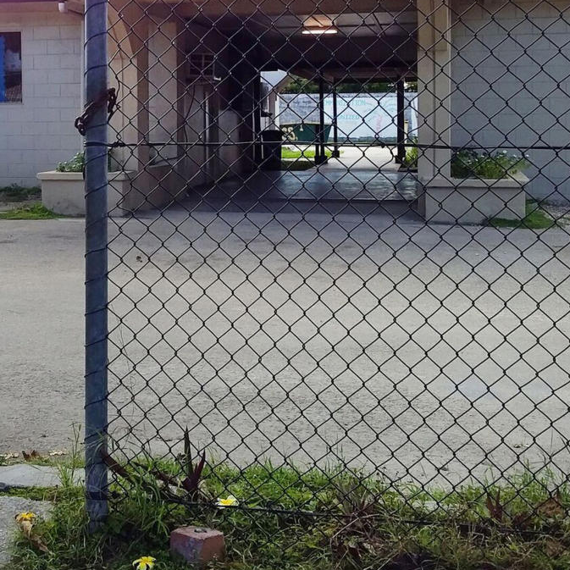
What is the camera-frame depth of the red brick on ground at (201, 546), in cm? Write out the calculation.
Edges: (170, 546), (225, 546)
Actual size across the line of sight ~ 16.7 cm
Size in the image = 225 - 170 = 55 px
Focal length ~ 870 px
Distance = focal length * actual size / size in the image = 870 * 16.7 / 55 = 264.2 cm
